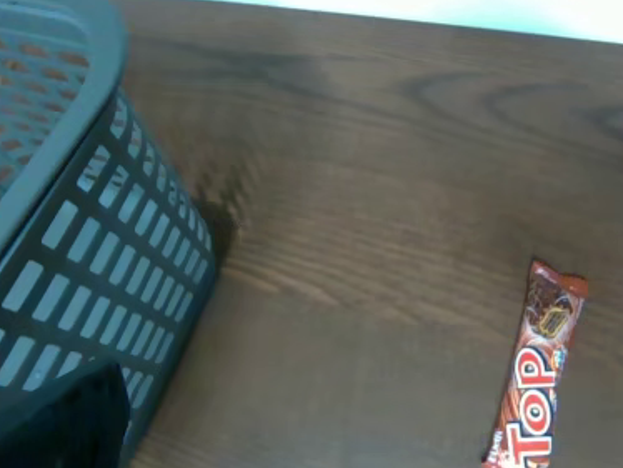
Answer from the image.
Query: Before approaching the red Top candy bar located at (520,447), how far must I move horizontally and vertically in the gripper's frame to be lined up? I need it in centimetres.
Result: right: 10.9 cm, then down: 28.0 cm
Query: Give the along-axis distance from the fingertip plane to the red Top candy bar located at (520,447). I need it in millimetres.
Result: 216 mm
